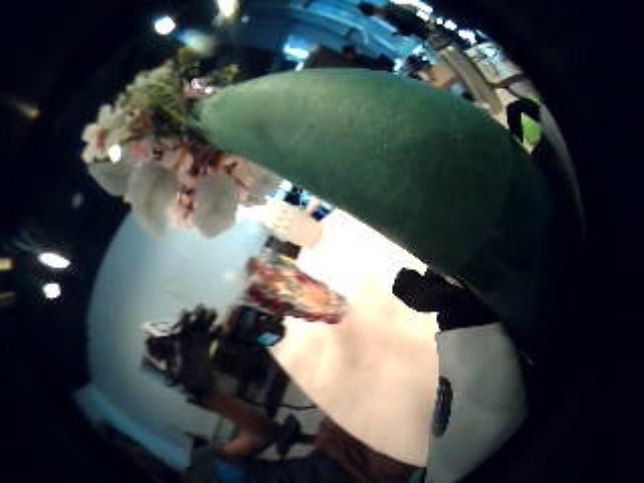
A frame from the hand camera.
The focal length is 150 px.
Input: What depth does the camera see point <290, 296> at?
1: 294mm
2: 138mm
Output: 1
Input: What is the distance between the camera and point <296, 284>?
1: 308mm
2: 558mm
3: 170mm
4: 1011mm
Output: 1
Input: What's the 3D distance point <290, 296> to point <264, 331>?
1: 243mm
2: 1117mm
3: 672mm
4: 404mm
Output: 4
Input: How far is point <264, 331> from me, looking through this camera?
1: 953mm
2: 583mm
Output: 2
